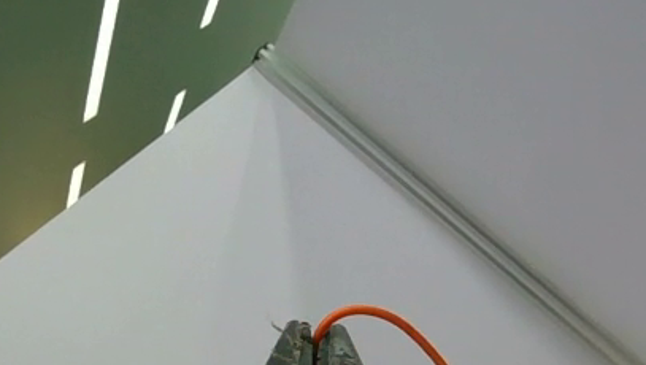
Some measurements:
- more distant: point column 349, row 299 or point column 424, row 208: Point column 424, row 208
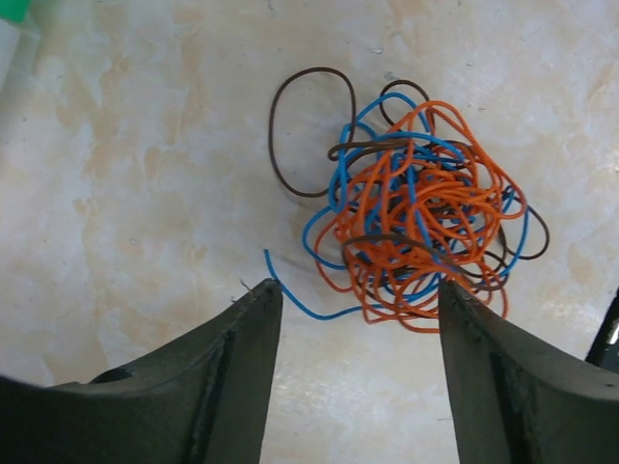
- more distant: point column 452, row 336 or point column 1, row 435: Point column 452, row 336
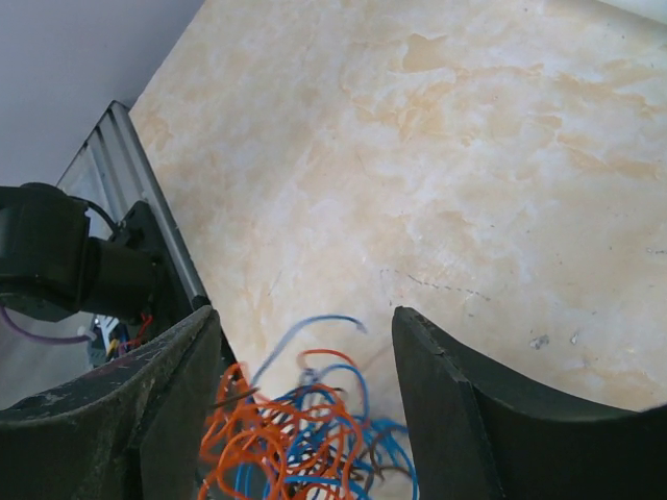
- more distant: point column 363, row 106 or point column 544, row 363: Point column 363, row 106
